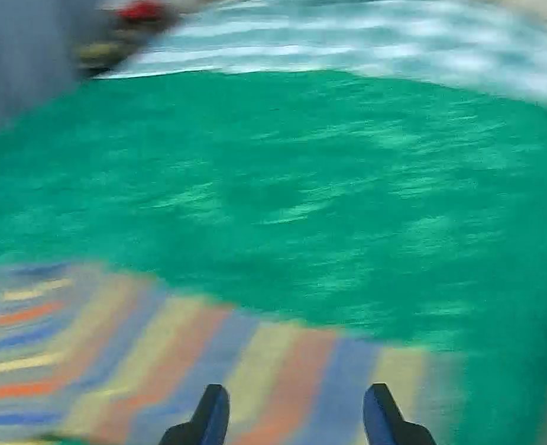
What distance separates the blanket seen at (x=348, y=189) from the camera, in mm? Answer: 358 millimetres
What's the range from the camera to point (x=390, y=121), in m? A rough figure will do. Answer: 0.47 metres
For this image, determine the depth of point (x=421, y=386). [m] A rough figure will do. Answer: 0.19 metres
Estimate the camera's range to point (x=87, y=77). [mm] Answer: 1872 millimetres
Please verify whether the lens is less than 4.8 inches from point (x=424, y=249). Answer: no
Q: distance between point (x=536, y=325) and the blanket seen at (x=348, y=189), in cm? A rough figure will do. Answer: 22 centimetres
